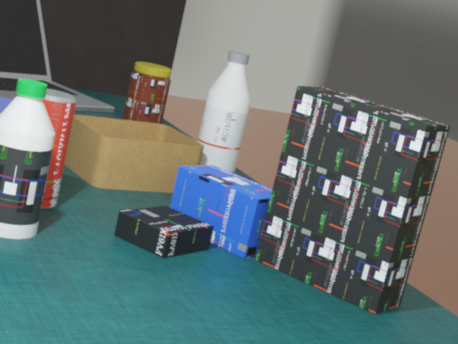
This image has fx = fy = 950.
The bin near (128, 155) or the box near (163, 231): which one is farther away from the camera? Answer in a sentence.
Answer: From the camera's viewpoint, the farther of the bin near (128, 155) and the box near (163, 231) is the bin.
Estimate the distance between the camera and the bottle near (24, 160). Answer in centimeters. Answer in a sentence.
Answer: The bottle near (24, 160) appears at a camera distance of 95.6 cm.
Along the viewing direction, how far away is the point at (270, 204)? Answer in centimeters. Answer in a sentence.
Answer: From the viewpoint of this photo, the point at (270, 204) is 107.3 cm away.
